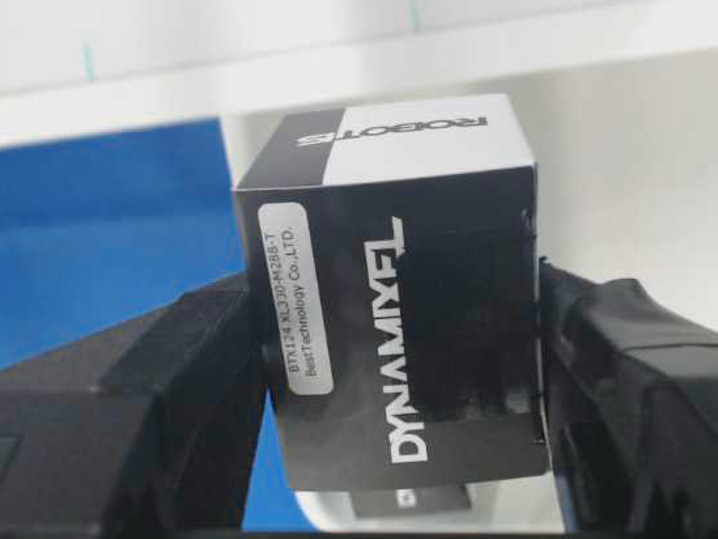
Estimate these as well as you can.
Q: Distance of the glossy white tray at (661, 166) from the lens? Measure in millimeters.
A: 326
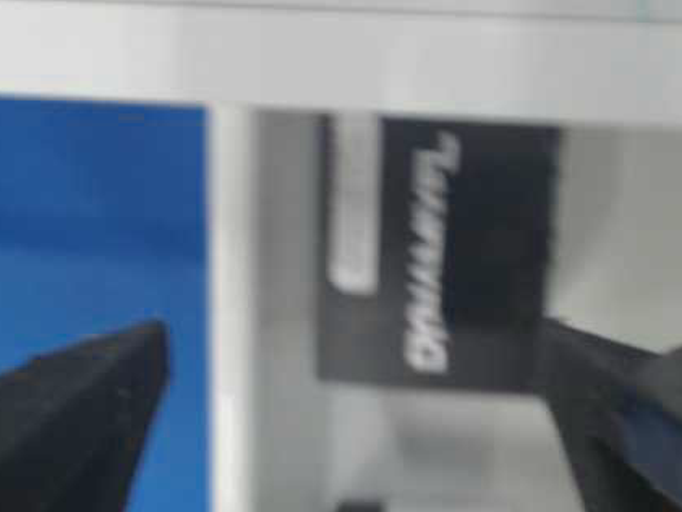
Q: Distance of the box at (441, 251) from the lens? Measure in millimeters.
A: 202
